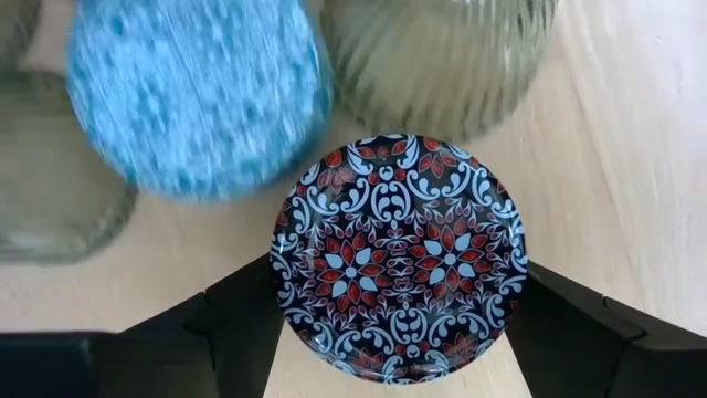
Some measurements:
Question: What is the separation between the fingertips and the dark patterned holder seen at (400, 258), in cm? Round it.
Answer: About 3 centimetres straight-line.

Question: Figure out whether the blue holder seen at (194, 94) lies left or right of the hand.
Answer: Left, as far as I can tell.

